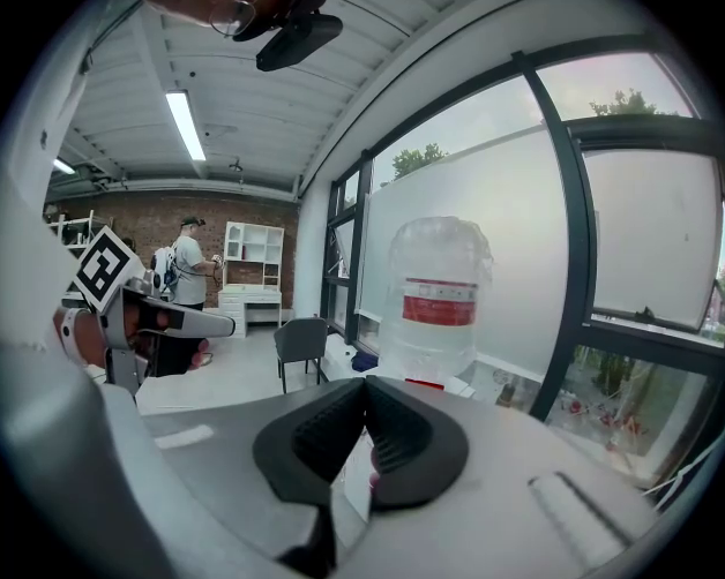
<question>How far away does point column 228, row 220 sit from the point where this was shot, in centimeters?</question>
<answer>In this image, the depth of point column 228, row 220 is roughly 261 centimetres.</answer>
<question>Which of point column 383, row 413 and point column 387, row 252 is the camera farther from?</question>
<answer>Checking point column 383, row 413 against point column 387, row 252, the farther from the camera turns out to be point column 387, row 252.</answer>
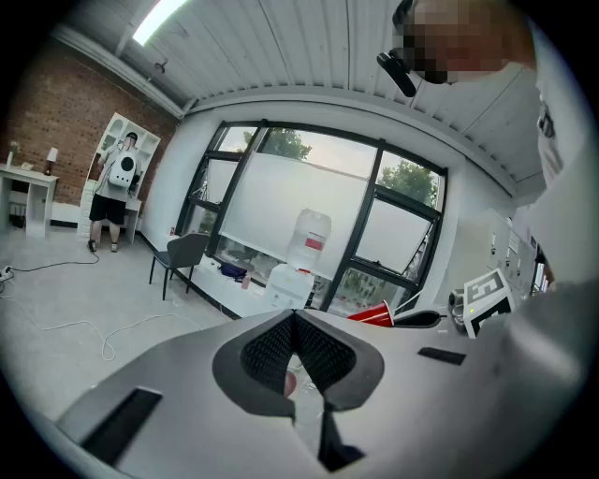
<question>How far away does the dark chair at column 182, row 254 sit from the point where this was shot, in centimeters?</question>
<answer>In this image, the depth of the dark chair at column 182, row 254 is roughly 112 centimetres.</answer>
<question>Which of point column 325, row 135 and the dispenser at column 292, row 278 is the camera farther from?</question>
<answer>Checking point column 325, row 135 against the dispenser at column 292, row 278, the farther from the camera turns out to be point column 325, row 135.</answer>
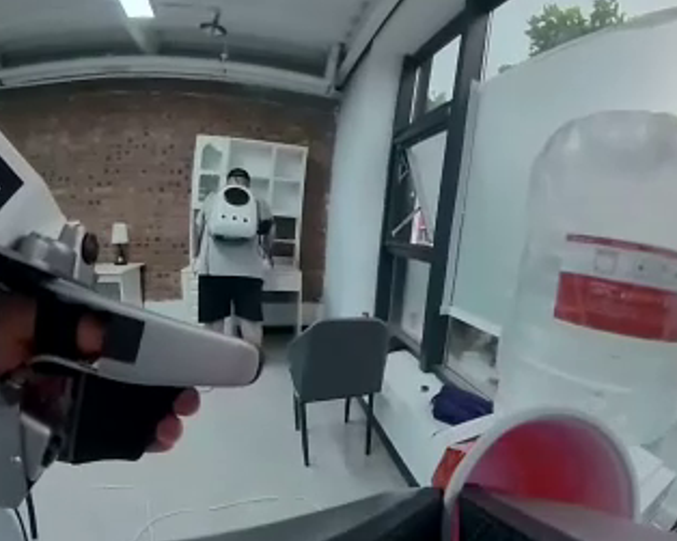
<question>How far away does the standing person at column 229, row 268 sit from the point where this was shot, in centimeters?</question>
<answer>In this image, the depth of the standing person at column 229, row 268 is roughly 257 centimetres.</answer>
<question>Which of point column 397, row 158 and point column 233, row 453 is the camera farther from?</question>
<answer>Checking point column 397, row 158 against point column 233, row 453, the farther from the camera turns out to be point column 397, row 158.</answer>
